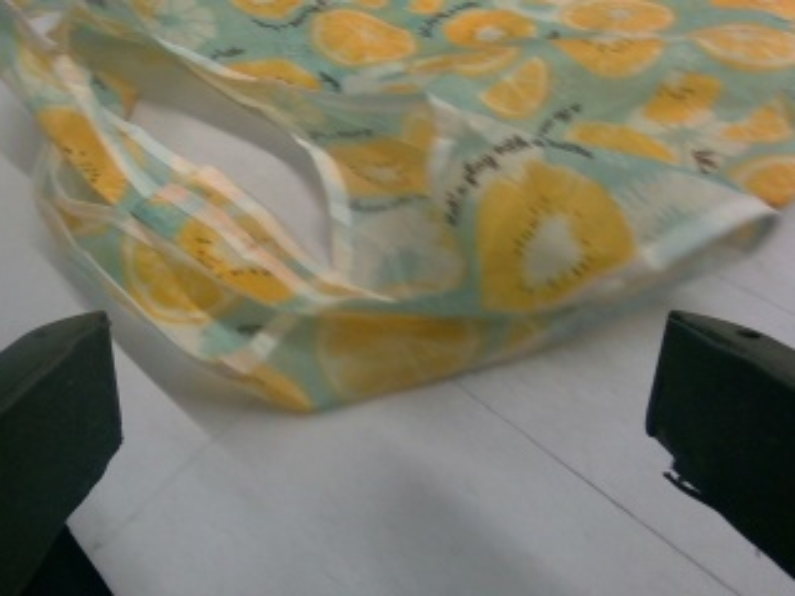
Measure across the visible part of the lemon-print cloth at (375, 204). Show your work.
Physical size ~ 26.3 cm
Opposite edges: (40, 204), (783, 204)
Size in pixels = 783 - 40 = 743 px
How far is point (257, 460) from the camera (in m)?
0.16
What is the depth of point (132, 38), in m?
0.25
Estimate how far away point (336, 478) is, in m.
0.15
